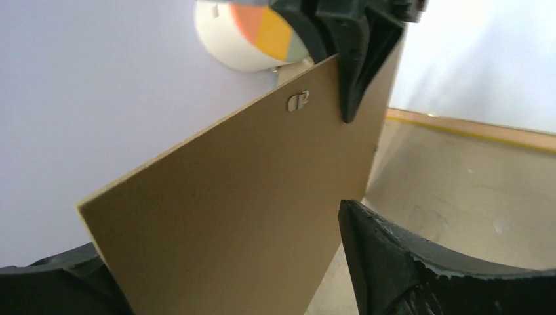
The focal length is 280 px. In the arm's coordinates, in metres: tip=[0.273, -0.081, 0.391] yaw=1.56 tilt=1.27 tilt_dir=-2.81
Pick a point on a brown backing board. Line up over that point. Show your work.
Brown backing board: at (213, 226)
Going straight down, the gripper lands at: (267, 207)
Error right in the image ≈ 0.011 m, ignoring height (the point only appears left of the landing spot because of the viewpoint)
Error up in the image ≈ -0.012 m
Image right, in the arm's axes = (cos(yaw), sin(yaw)) = (cos(1.56), sin(1.56)) = (0.011, 1.000)
Image up, in the arm's axes = (-sin(yaw), cos(yaw)) = (-1.000, 0.011)
Move = error right · image right + error up · image up = 0.011 · (0.011, 1.000) + (-0.012) · (-1.000, 0.011) = (0.012, 0.011) m
New position = tip + move = (0.273, -0.081) + (0.012, 0.011) = (0.285, -0.070) m
Length of the move = √(0.012² + 0.011²) = 0.016 m
Lined up before the move (within 0.02 m)? 0.016 < 0.02, so yes
